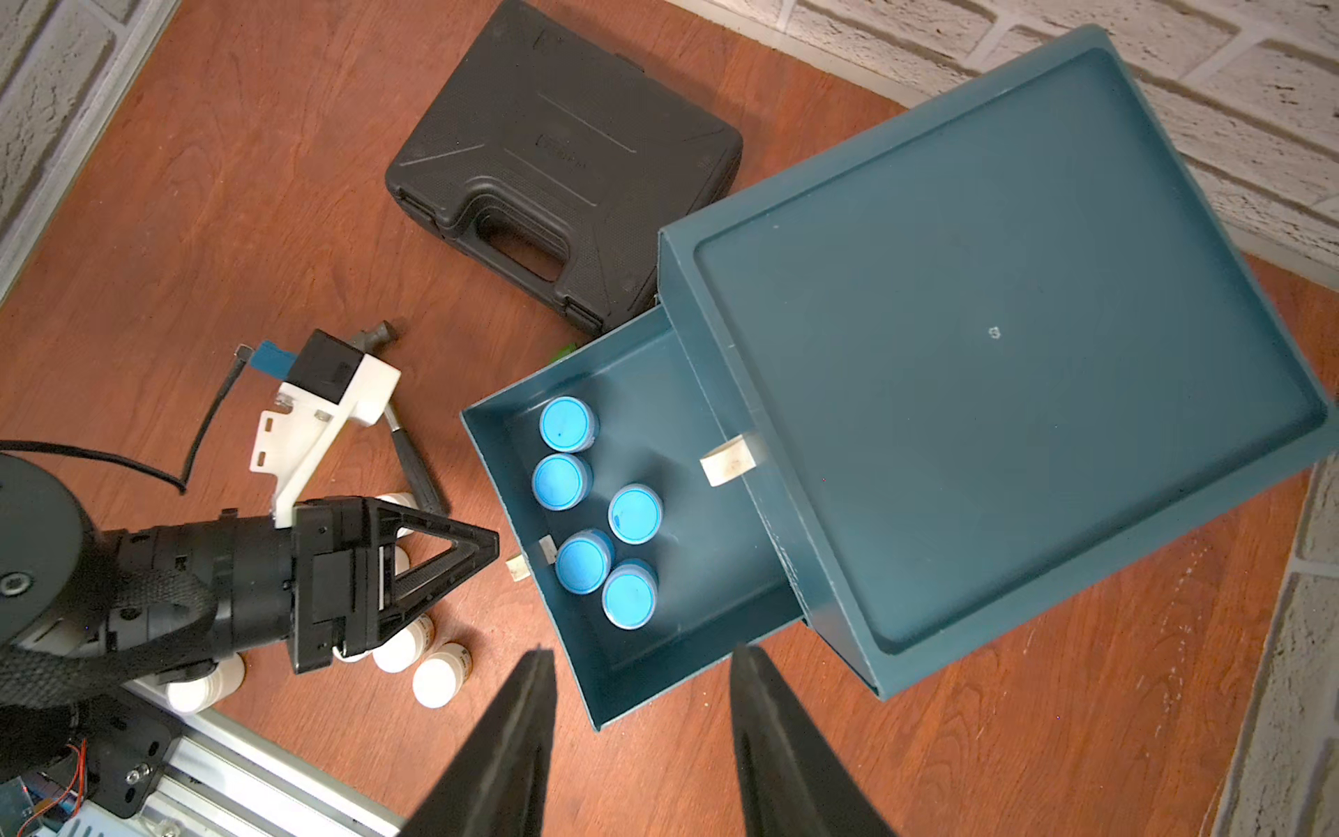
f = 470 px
[request] Estimate the camera's range to the blue can at (630, 585). No need to be exact. Reply in plain English.
[reply] The blue can at (630, 585) sits about 29 cm away.
[request] How wide is the blue can at (630, 585), so I know how far to open the claw? No need to be exact. Reply in plain English.
[reply] I'd say 3 cm.
